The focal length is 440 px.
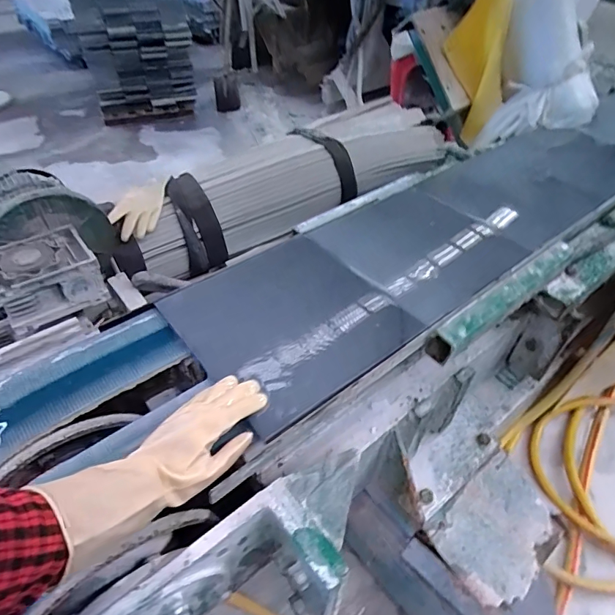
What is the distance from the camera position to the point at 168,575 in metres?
0.474

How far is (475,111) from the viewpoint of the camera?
50.28 inches

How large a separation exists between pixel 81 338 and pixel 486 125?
1.192 metres

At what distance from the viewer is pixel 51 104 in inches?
78.10

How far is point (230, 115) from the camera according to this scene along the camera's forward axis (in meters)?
2.528

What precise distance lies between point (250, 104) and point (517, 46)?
5.099 feet

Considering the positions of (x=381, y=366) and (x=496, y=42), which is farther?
(x=496, y=42)

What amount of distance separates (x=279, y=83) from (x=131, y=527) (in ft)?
8.966

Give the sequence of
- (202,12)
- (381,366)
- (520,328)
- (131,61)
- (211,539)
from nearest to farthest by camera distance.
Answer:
(211,539)
(381,366)
(520,328)
(131,61)
(202,12)

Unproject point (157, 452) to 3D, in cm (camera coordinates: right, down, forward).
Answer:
(-16.5, 15.9, 47.9)

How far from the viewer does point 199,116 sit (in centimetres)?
253.9

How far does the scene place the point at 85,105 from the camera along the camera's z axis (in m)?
2.048

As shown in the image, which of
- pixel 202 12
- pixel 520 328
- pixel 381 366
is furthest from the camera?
pixel 202 12

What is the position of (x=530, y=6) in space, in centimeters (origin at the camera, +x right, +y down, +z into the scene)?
(57.2, -77.2, 112.0)

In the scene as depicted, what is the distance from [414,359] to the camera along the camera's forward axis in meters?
0.820

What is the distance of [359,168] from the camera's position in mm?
1098

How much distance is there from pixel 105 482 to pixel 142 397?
42.5cm

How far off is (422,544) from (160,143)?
2124 mm

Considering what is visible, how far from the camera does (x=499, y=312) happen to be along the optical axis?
72.0 cm

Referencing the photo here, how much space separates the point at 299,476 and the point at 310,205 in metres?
0.686

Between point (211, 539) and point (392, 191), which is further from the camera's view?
point (392, 191)

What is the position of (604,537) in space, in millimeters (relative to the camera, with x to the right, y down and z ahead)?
(781, 604, 1148)

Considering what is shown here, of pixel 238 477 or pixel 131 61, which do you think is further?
pixel 131 61
